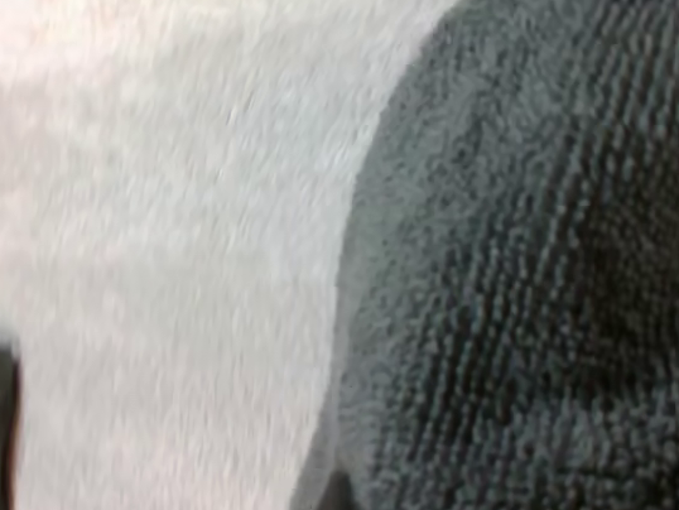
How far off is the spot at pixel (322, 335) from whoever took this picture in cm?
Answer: 29.1 cm or so.
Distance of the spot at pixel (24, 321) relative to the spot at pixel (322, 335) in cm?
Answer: Just about 18.8 cm.
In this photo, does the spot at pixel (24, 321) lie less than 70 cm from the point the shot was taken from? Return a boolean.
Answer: true
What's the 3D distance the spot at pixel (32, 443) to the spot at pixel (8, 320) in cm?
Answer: approx 6.6 cm
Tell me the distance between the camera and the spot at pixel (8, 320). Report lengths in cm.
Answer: Roughly 40.8 cm.
